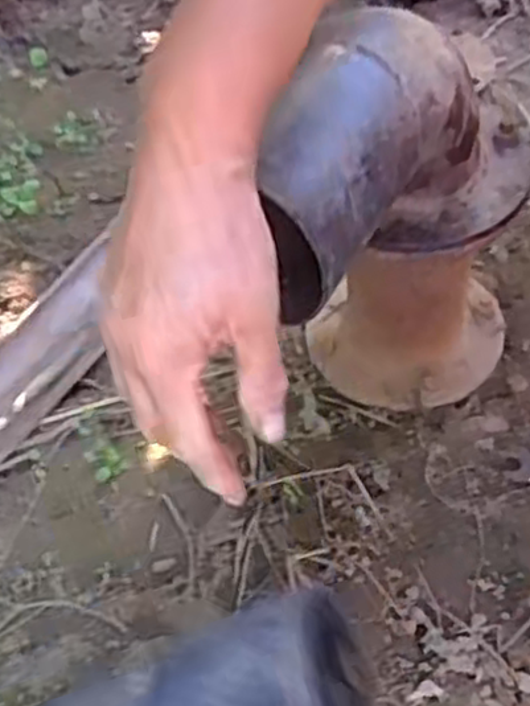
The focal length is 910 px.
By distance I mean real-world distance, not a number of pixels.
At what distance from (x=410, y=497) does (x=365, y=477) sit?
0.115 feet

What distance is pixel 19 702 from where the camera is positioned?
555mm

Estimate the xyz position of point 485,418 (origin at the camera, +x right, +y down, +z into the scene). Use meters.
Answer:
(0.162, 0.048, 0.657)

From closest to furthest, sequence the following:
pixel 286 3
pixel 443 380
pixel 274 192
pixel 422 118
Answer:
1. pixel 286 3
2. pixel 274 192
3. pixel 422 118
4. pixel 443 380

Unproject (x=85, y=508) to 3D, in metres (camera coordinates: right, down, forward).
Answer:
(-0.126, 0.110, 0.642)

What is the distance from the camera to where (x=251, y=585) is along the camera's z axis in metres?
0.58

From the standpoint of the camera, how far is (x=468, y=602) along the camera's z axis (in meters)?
0.56

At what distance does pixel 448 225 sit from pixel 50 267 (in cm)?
38.2

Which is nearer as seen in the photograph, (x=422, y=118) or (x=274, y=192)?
(x=274, y=192)

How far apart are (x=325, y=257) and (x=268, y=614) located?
0.16 metres

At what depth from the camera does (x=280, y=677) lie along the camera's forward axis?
13.63 inches

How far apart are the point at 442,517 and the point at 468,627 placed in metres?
0.08

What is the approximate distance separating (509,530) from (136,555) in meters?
0.25

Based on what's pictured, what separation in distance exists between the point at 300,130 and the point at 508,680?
34.4cm

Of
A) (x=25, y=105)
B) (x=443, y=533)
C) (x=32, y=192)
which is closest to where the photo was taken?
(x=443, y=533)

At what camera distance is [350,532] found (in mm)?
603

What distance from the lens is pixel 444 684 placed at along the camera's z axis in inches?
20.81

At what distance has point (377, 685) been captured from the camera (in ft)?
1.74

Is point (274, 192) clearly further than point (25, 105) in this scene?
No

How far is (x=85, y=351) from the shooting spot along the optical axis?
723 millimetres

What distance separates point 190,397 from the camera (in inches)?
14.35

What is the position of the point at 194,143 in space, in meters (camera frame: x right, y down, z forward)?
(-0.024, -0.074, 0.345)

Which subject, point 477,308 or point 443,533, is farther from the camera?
point 477,308
